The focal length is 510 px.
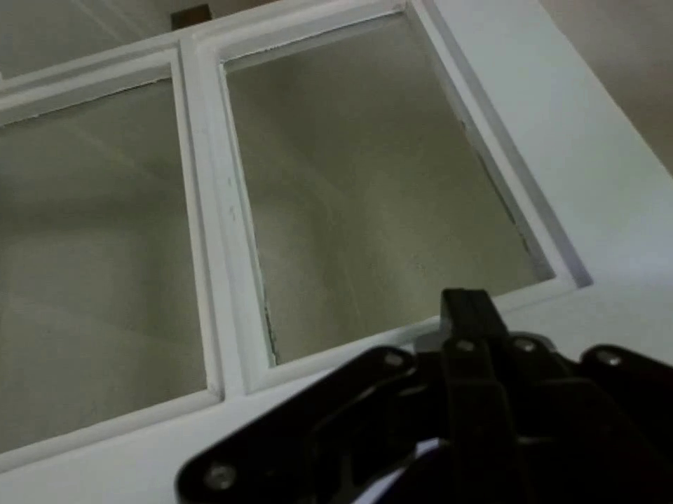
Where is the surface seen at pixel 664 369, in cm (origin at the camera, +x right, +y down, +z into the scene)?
(7.3, 2.6, 11.0)

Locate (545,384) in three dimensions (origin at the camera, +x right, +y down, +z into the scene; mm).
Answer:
(42, 27, 101)

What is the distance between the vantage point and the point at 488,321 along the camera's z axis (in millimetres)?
140

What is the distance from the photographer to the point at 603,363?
113mm

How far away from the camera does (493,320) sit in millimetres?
140

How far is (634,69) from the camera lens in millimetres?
608

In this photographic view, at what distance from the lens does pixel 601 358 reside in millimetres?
115

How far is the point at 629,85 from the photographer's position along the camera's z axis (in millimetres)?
592

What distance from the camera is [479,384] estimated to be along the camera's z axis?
0.335 feet

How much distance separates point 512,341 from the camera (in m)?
0.126

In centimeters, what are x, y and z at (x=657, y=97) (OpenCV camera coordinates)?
(37.8, -18.2, 58.2)

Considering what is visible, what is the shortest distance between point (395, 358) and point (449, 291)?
51mm

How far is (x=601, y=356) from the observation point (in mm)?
116
